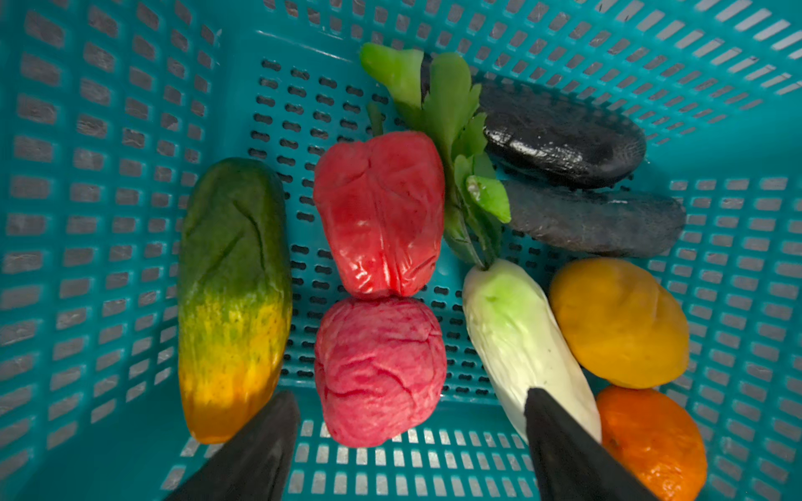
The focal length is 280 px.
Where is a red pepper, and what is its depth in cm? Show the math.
Location: (380, 183)
Opposite edges: (369, 140), (400, 295)
Apparent size = √((400 − 369)² + (295 − 140)²) = 158 px
Physical size ≈ 6.4 cm
Depth = focal length × physical size ÷ apparent size = 280 × 6.4 ÷ 158 = 11.3 cm
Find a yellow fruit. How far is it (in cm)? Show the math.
Location: (619, 317)
Opposite edges: (591, 259), (654, 386)
Apparent size = √((654 − 591)² + (386 − 259)²) = 142 px
Physical size ≈ 7.6 cm
Depth = focal length × physical size ÷ apparent size = 280 × 7.6 ÷ 142 = 15.0 cm
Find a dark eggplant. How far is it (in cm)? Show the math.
Location: (608, 223)
Opposite edges: (588, 252), (594, 192)
Apparent size = √((594 − 588)² + (252 − 192)²) = 60 px
Physical size ≈ 3.1 cm
Depth = focal length × physical size ÷ apparent size = 280 × 3.1 ÷ 60 = 14.5 cm
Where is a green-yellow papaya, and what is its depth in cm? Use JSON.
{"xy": [235, 294], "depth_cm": 12.0}
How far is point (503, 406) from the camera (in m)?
0.166
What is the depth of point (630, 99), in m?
0.146
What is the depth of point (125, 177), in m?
0.109
